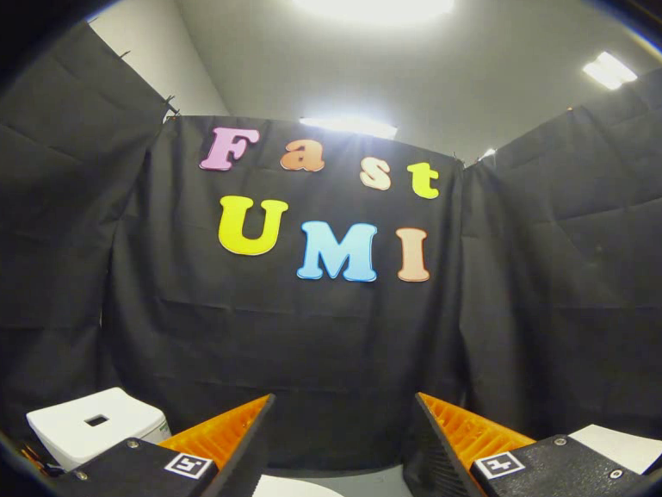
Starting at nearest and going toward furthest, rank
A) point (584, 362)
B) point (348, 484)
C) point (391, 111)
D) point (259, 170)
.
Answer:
point (584, 362) → point (348, 484) → point (259, 170) → point (391, 111)

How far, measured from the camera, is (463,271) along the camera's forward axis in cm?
117.9

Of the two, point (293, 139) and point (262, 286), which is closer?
point (262, 286)

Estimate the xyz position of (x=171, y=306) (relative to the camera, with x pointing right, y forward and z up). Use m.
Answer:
(-0.713, 1.087, -0.268)

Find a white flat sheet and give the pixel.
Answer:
(621, 445)

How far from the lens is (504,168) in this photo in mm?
1224

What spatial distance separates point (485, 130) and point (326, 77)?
2.102 metres

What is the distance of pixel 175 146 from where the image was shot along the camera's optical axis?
4.385 feet

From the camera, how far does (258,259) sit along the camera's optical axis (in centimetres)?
125.6

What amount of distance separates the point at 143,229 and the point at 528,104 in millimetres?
3785

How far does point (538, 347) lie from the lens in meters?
0.706

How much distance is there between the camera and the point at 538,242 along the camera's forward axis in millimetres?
871

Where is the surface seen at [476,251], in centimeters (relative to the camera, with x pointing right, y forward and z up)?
(66.7, 118.2, 0.1)

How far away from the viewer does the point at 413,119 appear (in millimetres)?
3156

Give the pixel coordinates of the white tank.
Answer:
(92, 426)

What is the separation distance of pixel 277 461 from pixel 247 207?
139.7cm

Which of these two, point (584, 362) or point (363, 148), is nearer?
point (584, 362)

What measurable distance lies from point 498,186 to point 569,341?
37.13 inches

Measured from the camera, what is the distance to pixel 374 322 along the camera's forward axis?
1.192 metres
